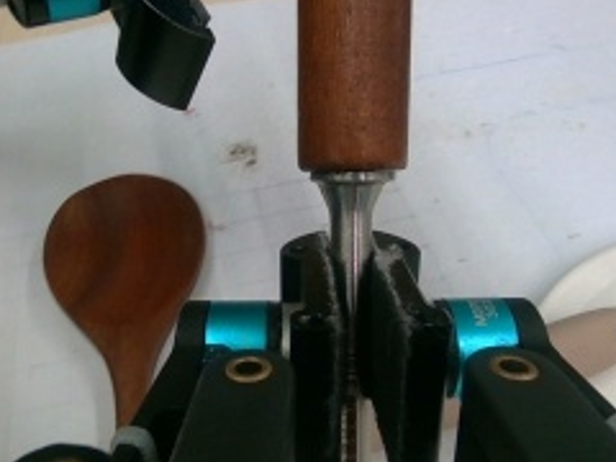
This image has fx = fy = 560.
- Less than 70 cm from the camera: is that where pixel (427, 101) is? Answer in JSON.
- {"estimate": true}
- Pixel (11, 98) is it farther from camera than pixel (442, 319)? Answer in JSON.
- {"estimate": true}
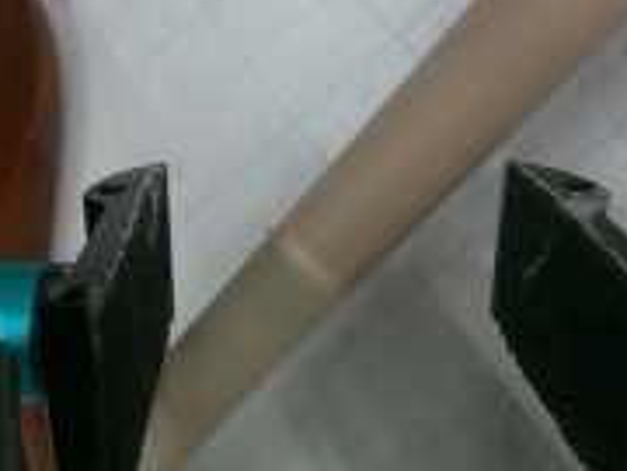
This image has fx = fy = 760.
- Less than 10 cm from the camera: is that where pixel (155, 78) is? Answer in JSON.
- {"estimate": false}
- Pixel (430, 245) is it farther from camera than pixel (374, 218)? Answer in JSON.
- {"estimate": true}
